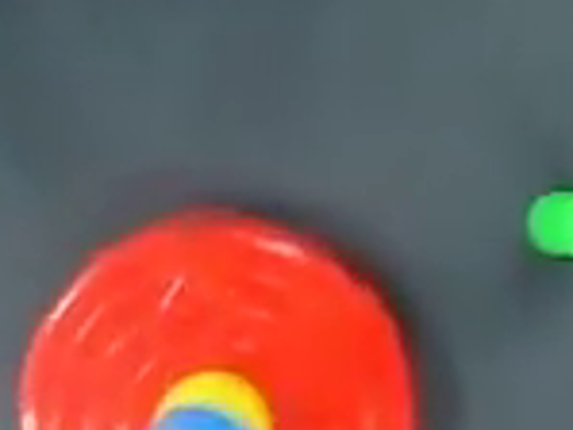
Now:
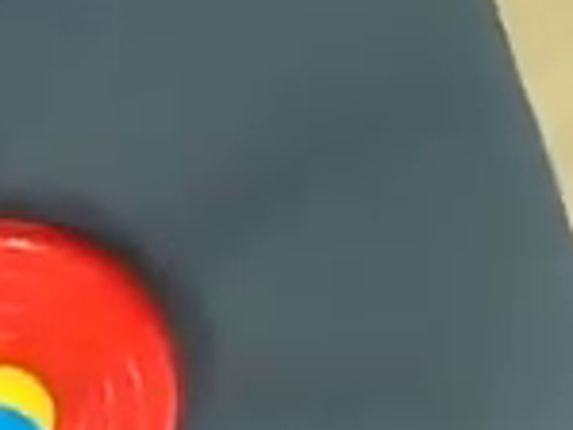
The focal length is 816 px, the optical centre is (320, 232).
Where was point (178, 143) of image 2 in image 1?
[483, 200]
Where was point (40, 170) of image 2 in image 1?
[330, 185]
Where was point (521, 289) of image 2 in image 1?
out of view
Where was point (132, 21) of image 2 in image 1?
[467, 58]
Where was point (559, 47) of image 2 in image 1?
out of view
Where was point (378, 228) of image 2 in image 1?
out of view
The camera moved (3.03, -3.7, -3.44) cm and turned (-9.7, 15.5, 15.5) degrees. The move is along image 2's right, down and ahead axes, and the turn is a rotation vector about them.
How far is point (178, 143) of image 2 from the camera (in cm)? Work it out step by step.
In image 1: (483, 200)
Lens distortion: small
Corrected for the turn = (483, 200) rotated by (9.7, -15.5, -15.5) degrees = (230, 49)
Shift in y = 49 - 143 = -94 px
Pixels from centre = 49 - 232 = -183 px
Depth = (focal length · move down - pixels from centre · move ahead) / shift = (816 · (-3.7) - (-183) · (-3.44)) / (-94) = (-3019.2 - 629.52) / (-94) = -3648.72 / (-94) = 38.8 cm
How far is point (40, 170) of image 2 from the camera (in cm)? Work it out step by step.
In image 1: (330, 185)
Lens distortion: too large to triangulate
Estimated depth ≈ 36.5 cm
